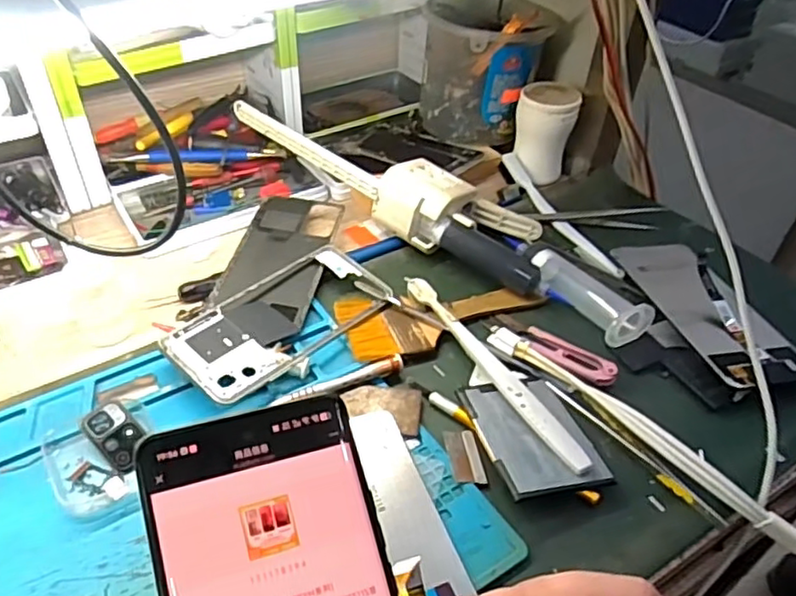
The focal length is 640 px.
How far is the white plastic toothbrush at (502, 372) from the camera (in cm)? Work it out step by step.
Opposite edges: (408, 277), (587, 470)
Actual span across the view ≈ 17.8 cm
Apparent span = sqrt((587 - 408)^2 + (470 - 277)^2) = 263 px
Depth = focal length * actual span / apparent span = 640 * 17.8 / 263 = 43.3 cm
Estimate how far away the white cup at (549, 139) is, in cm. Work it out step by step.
Opposite edges: (565, 83), (535, 184)
Actual span across the view ≈ 9.9 cm
Apparent span = sqrt((565 - 535)^2 + (184 - 83)^2) = 105 px
Depth = focal length * actual span / apparent span = 640 * 9.9 / 105 = 60.3 cm
